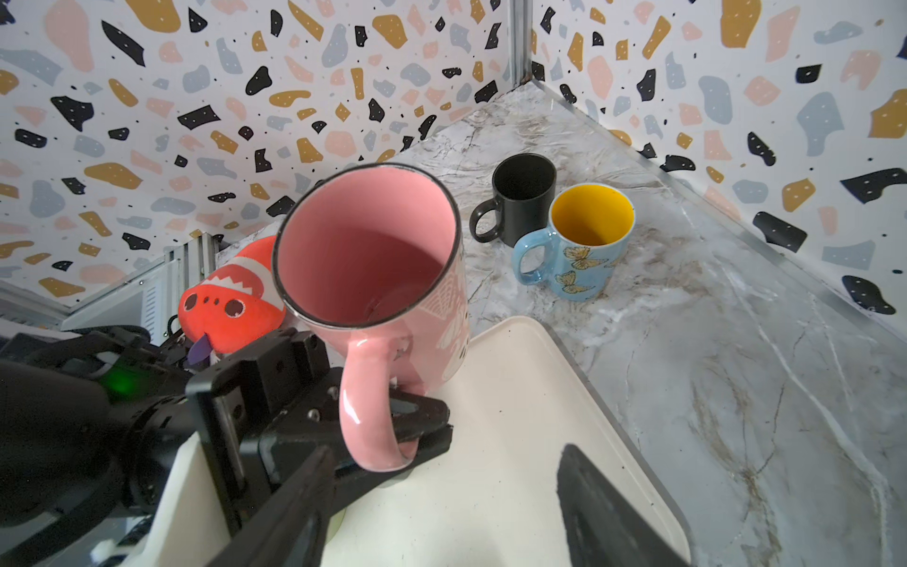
### If a robot mixed up left and right and fetched what it thought was the left one of the blue butterfly mug @ [600, 227] and the pink mug @ [382, 201] in this image, which would it bring, the pink mug @ [382, 201] or the blue butterfly mug @ [600, 227]?
The blue butterfly mug

### After img = np.flipud(img), which side of the blue butterfly mug @ [600, 227] is the pink mug @ [382, 201] on, left or right?
Left

### Using a camera frame where z increases straight out from the lens, is the z value of the pink mug @ [382, 201] larger than that of the black mug @ [524, 176]?
No

